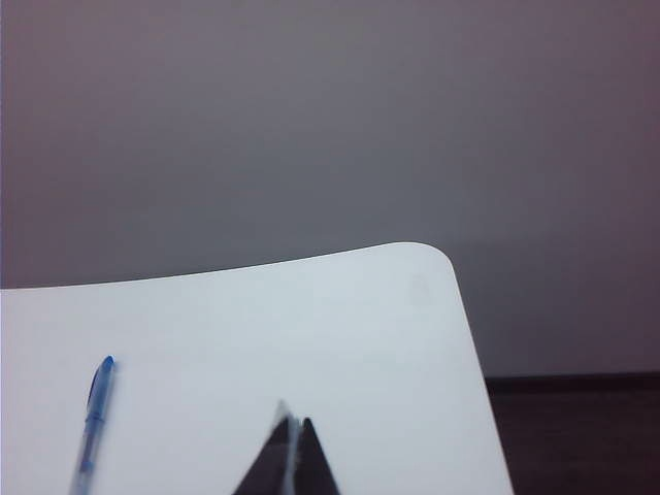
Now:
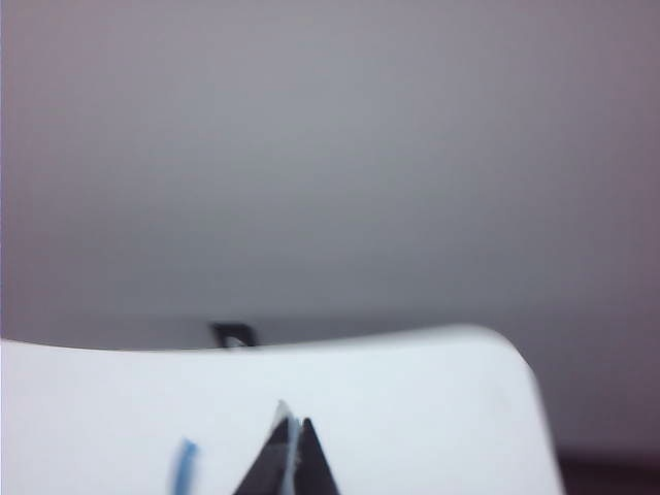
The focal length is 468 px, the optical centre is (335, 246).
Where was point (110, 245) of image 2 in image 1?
[40, 195]
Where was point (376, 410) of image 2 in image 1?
[314, 325]
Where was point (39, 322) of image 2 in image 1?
out of view
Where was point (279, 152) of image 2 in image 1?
[221, 90]
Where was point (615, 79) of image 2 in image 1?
[553, 19]
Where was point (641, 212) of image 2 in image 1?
[576, 157]
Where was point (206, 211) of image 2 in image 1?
[144, 156]
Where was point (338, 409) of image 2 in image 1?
[276, 326]
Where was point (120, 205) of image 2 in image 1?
[49, 149]
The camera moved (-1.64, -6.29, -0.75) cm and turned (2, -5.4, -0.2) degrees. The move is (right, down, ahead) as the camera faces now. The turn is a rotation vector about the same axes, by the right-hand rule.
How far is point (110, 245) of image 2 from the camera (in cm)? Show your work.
In image 1: (40, 195)
Lens distortion: small
With the camera's turn undone = (40, 195) rotated by (-2, 5.4, 0.2) degrees = (99, 213)
Shift in y = 213 − 245 = -32 px
Pixels from centre = 213 − 246 = -33 px
Depth = (focal length × move down − pixels from centre × move ahead) / shift = (468 × (-6.29) − (-33) × (-0.75)) / (-32) = (-2943.72 − 24.75) / (-32) = -2968.47 / (-32) = 92.8 cm
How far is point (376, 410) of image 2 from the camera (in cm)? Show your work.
In image 1: (314, 325)
Lens distortion: small
With the camera's turn undone = (314, 325) rotated by (-2, 5.4, 0.2) degrees = (358, 342)
Shift in y = 342 − 410 = -68 px
Pixels from centre = 342 − 246 = 96 px
Depth = (focal length × move down − pixels from centre × move ahead) / shift = (468 × (-6.29) − 96 × (-0.75)) / (-68) = (-2943.72 − (-72)) / (-68) = -2871.72 / (-68) = 42.2 cm
